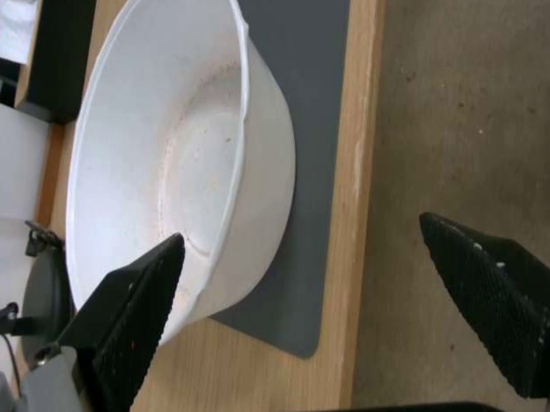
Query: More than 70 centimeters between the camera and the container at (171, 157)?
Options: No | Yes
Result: No
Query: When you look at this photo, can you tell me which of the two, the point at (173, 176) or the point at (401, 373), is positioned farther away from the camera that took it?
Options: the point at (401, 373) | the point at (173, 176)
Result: the point at (401, 373)
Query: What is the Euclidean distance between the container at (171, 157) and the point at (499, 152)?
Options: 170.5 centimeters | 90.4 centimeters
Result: 90.4 centimeters
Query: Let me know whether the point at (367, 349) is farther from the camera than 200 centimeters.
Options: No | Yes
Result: No
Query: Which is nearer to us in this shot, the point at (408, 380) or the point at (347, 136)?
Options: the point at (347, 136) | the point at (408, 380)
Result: the point at (347, 136)
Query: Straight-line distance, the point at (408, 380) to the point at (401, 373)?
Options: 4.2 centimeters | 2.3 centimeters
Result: 2.3 centimeters
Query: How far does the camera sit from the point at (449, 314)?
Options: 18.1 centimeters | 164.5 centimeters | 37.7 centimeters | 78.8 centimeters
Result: 78.8 centimeters
